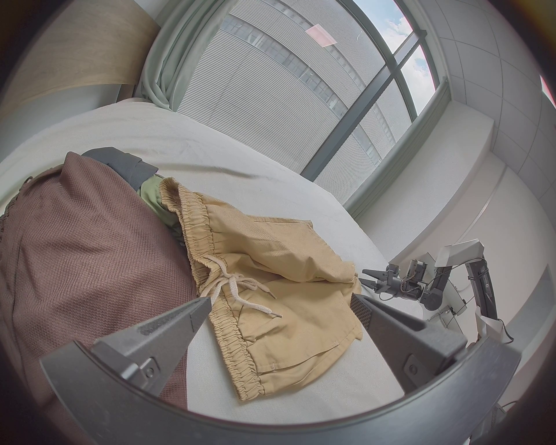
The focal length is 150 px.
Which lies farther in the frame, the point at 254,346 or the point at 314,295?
the point at 314,295

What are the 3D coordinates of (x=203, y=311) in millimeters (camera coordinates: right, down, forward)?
(-45, 55, 78)

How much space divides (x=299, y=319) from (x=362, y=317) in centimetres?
18.3

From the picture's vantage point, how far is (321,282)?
0.984ft

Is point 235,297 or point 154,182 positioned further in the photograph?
point 154,182

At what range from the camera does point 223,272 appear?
0.565 feet

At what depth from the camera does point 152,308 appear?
105 mm

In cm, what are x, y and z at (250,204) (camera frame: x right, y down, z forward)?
(-7.3, -4.9, 40.5)

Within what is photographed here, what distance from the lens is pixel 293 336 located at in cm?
19.1

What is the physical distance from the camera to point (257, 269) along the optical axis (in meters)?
0.230

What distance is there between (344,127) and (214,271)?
5.246ft

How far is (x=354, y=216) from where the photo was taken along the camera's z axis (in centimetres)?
192.7

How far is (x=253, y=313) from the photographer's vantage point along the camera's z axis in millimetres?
182

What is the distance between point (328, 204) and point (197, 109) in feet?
3.859

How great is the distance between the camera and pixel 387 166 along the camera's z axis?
1496 mm

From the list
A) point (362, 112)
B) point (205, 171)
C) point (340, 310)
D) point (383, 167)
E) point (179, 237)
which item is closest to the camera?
point (179, 237)

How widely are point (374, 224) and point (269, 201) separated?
193.6 centimetres

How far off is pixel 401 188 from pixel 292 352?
7.504 ft

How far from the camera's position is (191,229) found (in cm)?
15.6

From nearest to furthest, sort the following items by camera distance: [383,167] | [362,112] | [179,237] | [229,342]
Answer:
[229,342] < [179,237] < [362,112] < [383,167]

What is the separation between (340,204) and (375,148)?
2.771ft

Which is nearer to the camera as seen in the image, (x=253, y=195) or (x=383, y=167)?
(x=253, y=195)

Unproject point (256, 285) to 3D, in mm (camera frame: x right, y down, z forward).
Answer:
(-31, 93, 213)
